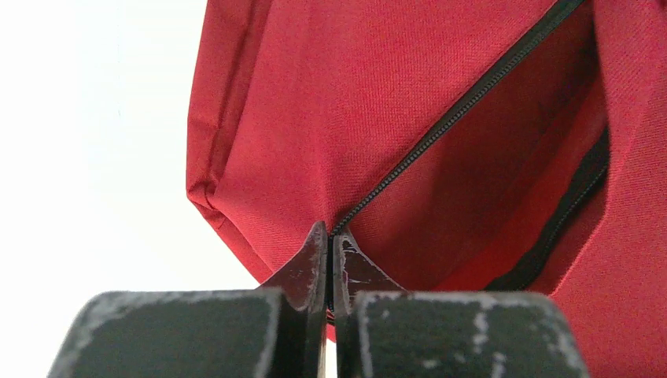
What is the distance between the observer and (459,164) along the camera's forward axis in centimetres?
18.3

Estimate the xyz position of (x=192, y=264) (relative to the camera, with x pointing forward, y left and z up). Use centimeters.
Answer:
(37.8, 16.1, -8.3)

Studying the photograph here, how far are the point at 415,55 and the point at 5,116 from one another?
426mm

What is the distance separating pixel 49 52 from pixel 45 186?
150 millimetres

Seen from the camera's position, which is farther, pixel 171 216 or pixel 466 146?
pixel 171 216

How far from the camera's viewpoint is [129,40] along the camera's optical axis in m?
0.375

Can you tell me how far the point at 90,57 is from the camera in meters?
0.404

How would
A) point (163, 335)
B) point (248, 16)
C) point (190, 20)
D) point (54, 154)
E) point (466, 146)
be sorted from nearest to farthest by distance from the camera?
point (163, 335), point (466, 146), point (248, 16), point (190, 20), point (54, 154)

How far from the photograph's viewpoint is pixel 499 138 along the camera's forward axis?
0.588 ft

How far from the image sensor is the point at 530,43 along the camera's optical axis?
15.1 centimetres

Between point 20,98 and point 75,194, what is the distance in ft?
0.391

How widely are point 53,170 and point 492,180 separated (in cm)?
46.4

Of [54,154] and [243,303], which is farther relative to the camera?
[54,154]

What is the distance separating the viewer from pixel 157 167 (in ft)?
1.248

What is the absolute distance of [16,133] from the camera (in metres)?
0.355

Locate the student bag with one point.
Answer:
[354, 102]

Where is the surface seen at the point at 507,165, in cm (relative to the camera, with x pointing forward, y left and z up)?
(18.6, -9.5, 1.3)

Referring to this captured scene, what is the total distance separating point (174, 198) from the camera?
0.377 metres
